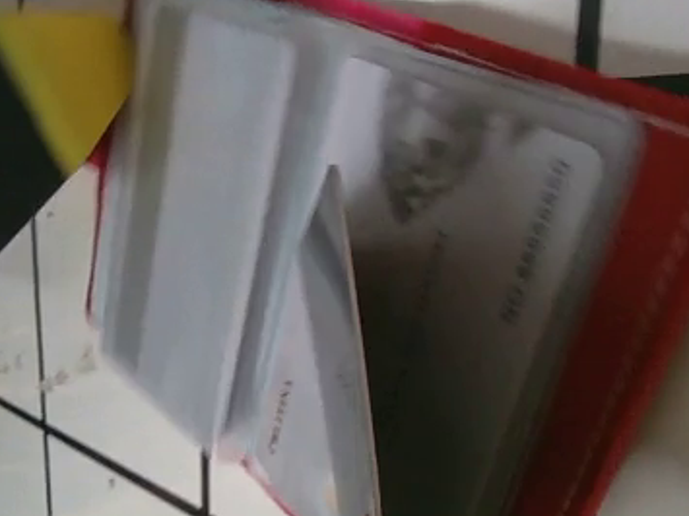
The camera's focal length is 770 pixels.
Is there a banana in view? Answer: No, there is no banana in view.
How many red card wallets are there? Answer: Just one.
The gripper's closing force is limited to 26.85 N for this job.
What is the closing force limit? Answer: The closing force limit is 26.85 N.
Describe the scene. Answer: An open red wallet with clear plastic sleeves fills most of the view, with cards tucked inside. Behind it is a white surface marked with dark lines, and something yellow shows at the upper left.
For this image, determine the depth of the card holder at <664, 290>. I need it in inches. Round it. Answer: 4 in
